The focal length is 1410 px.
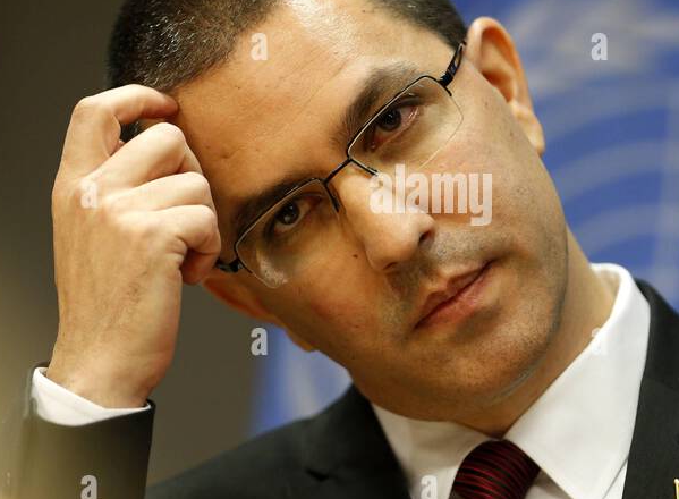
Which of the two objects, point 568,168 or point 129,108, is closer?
point 129,108

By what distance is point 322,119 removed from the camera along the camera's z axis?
6.45ft

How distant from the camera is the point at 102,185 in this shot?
1.99 m

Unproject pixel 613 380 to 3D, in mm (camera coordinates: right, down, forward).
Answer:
(406, 194, 2072)

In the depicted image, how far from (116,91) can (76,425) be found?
47cm

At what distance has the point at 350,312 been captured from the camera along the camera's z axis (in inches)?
79.6

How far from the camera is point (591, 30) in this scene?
8.85 ft

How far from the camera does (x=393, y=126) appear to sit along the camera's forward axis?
6.56ft

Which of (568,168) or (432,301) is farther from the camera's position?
(568,168)

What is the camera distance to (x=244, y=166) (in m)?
2.00

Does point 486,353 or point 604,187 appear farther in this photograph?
point 604,187

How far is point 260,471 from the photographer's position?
91.0 inches

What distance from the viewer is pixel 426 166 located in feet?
6.48

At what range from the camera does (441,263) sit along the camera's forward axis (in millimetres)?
1964

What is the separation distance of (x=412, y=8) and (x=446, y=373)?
54 centimetres

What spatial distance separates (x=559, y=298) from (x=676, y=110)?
2.53ft

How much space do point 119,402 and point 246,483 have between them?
0.41m

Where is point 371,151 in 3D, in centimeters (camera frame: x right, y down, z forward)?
(4, -14, 199)

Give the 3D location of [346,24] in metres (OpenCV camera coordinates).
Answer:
(0.01, -0.32, 2.01)

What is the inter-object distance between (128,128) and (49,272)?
0.57 meters

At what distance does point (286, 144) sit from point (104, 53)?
0.61 m
